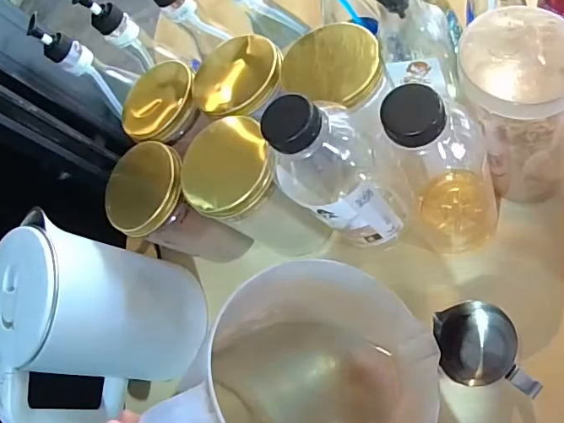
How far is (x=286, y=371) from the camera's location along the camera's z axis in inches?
17.84

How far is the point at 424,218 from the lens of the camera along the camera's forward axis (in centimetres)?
50.7

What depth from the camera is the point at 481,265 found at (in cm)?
48.4

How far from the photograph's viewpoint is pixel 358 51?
420 mm

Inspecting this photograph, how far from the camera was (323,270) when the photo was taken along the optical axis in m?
0.349

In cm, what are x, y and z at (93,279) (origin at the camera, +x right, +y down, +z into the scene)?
(-17.8, 5.3, 46.1)

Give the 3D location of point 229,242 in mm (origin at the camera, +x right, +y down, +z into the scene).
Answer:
(-58, 32, 577)

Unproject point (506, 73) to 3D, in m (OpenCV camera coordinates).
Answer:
(0.142, -0.098, 0.316)

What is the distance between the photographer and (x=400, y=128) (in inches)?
12.72

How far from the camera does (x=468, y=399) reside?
452 mm

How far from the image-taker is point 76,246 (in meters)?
0.461

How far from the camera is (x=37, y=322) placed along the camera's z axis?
1.335 ft
